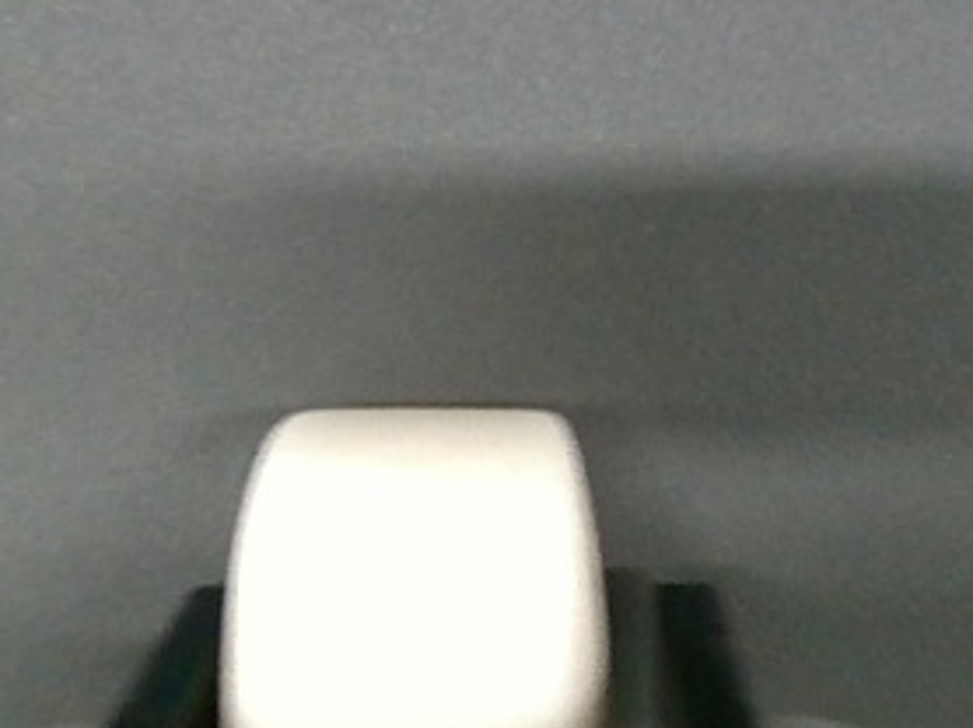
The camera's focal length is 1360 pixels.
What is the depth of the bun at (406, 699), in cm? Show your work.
Actual size ≈ 3.5 cm
Edges: (218, 699), (603, 699)
Size in the image = 603 − 218 = 385 px
Distance from the camera = focal length × actual size / size in the image = 1360 × 3.5 / 385 = 12.4 cm
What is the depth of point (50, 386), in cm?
15.6
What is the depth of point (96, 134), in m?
0.150
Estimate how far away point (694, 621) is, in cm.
14.8
